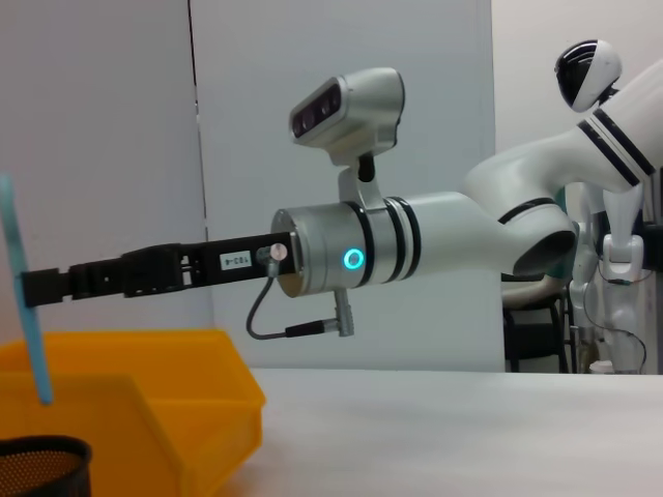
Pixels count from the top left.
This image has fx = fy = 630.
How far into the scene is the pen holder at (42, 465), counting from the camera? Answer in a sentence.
The pen holder at (42, 465) lies at roughly 34.4cm from the camera.
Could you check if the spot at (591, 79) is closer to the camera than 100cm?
no
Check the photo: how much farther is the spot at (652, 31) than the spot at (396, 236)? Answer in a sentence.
Relative to the camera, the spot at (652, 31) is deeper than the spot at (396, 236) by 180.5cm.
